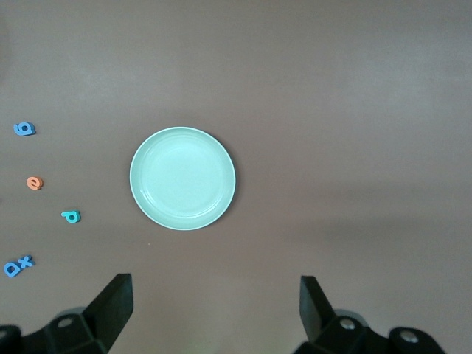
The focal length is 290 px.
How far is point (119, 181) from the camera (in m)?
0.565
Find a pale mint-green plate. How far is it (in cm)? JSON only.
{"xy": [182, 176], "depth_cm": 55.5}
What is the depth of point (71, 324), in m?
0.105
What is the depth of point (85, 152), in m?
0.555
